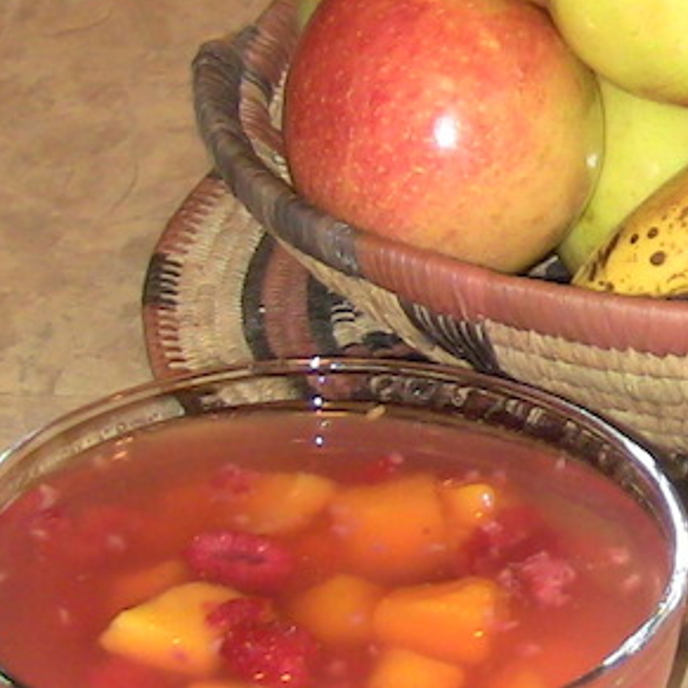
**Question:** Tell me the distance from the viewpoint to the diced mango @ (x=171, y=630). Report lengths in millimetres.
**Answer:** ~672 millimetres

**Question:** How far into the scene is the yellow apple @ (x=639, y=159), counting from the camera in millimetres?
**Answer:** ~841 millimetres

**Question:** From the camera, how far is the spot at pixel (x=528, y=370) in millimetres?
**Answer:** ~773 millimetres

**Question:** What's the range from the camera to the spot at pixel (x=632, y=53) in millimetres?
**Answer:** ~806 millimetres

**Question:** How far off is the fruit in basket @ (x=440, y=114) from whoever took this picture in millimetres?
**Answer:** ~806 millimetres

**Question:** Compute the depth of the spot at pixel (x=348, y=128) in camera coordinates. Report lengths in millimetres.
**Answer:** ~813 millimetres

